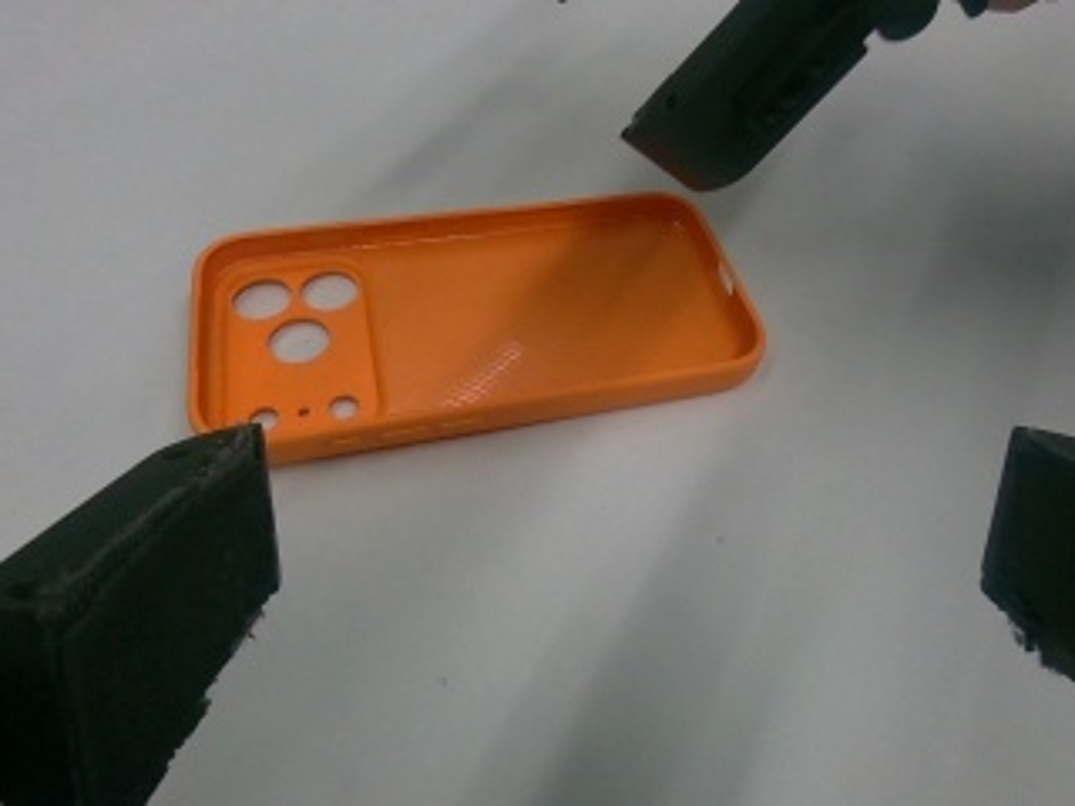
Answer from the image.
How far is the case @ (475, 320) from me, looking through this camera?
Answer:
21.6 cm
